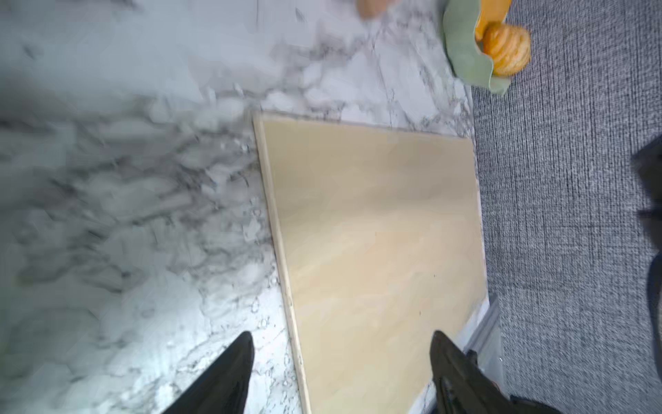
The pale board at column 373, row 194 within 0.07 metres of the fingers' ends? Answer yes or no.
No.
